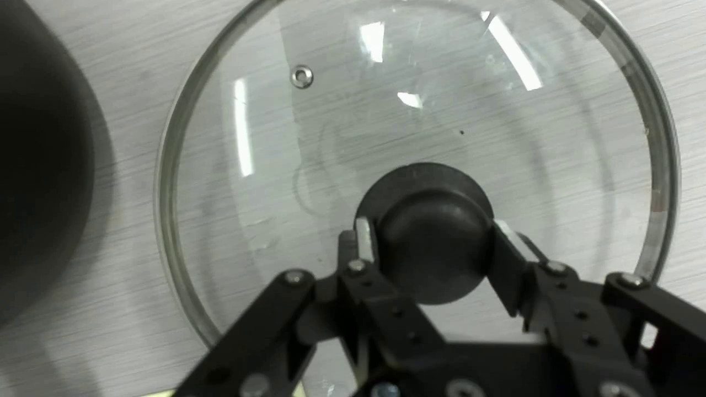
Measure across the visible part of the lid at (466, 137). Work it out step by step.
Physical span ≈ 23.6 cm
Opposite edges: (156, 183), (668, 108)
Span in the image = √((668 − 156)² + (183 − 108)²) = 517 px
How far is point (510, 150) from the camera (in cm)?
24.3
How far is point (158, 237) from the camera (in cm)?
19.8
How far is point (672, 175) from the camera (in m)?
0.185
